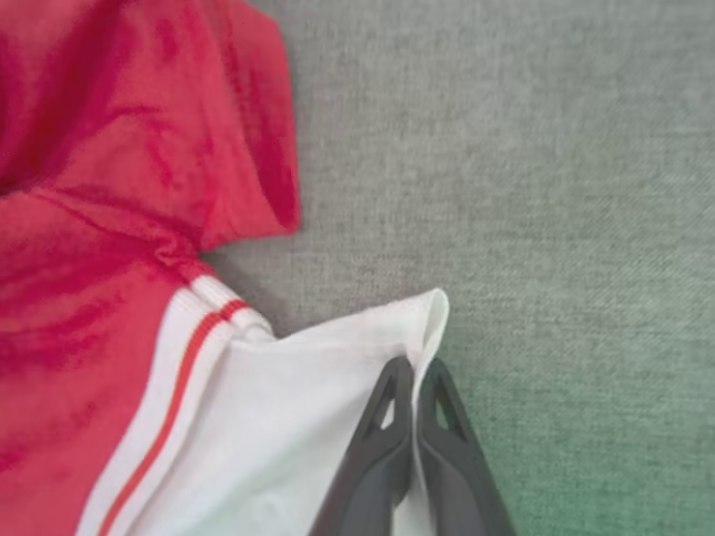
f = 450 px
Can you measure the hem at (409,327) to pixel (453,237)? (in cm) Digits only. 2.4
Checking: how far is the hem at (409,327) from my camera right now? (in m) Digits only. 0.095
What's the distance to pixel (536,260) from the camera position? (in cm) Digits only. 9.7
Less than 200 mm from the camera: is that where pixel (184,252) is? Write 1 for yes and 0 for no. 1
